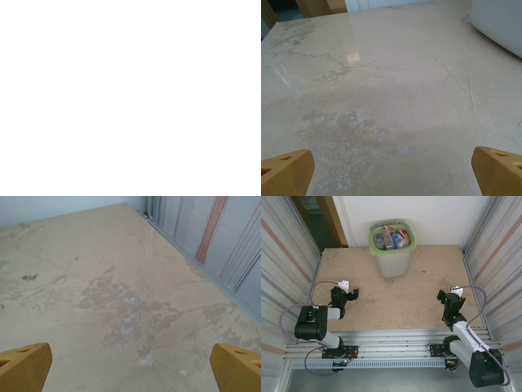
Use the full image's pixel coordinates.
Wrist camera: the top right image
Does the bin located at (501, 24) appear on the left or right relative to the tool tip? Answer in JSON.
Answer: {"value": "right"}
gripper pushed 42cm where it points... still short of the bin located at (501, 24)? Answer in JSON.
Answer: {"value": false}
